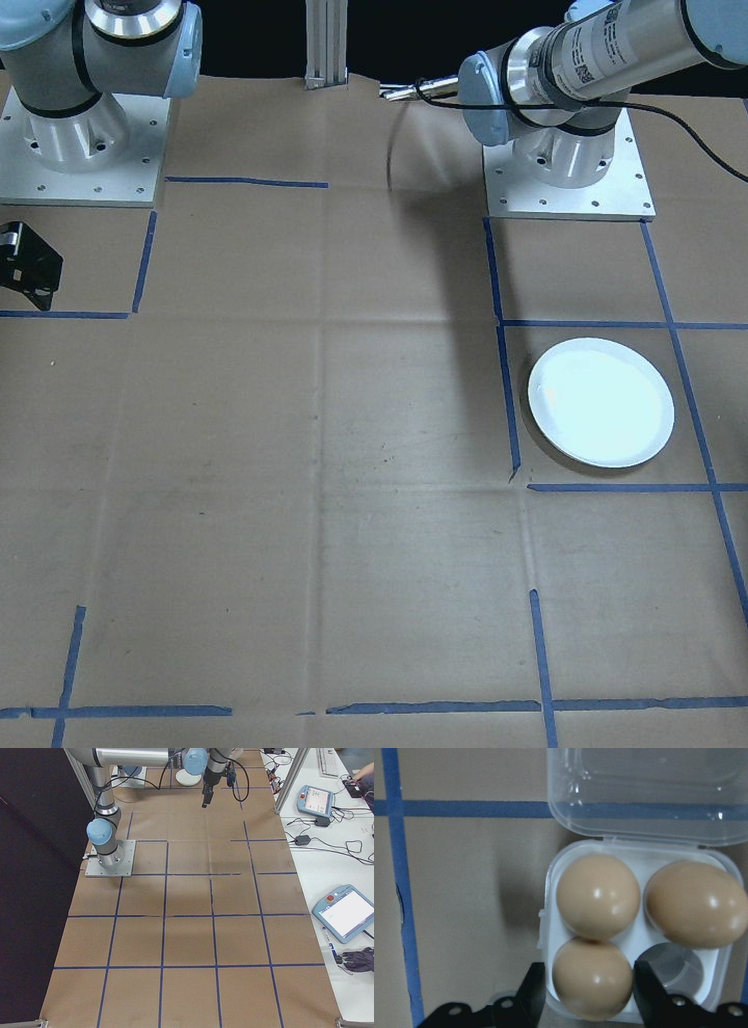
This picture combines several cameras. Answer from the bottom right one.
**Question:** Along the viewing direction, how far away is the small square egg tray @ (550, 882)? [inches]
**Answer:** Maybe 5.7 inches.

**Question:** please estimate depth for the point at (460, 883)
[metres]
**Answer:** Its depth is about 0.179 metres.

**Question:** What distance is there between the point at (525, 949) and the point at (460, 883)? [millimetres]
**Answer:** Roughly 63 millimetres.

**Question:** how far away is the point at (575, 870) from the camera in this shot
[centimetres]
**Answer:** Looks like 12.4 centimetres.

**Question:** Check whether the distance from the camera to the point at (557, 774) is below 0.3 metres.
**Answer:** Yes.

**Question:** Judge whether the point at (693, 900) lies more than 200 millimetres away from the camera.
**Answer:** No.

